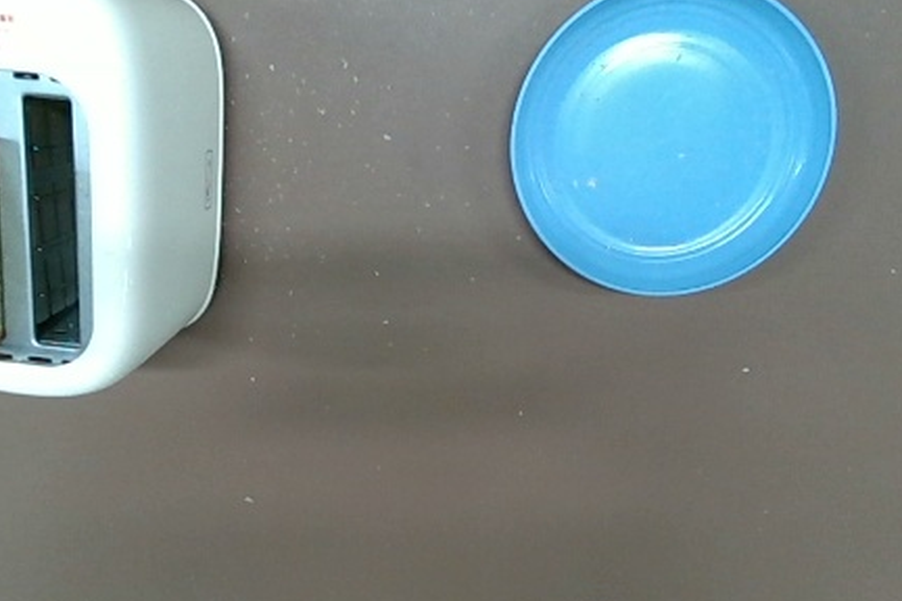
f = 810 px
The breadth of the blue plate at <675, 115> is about 19.6 cm.
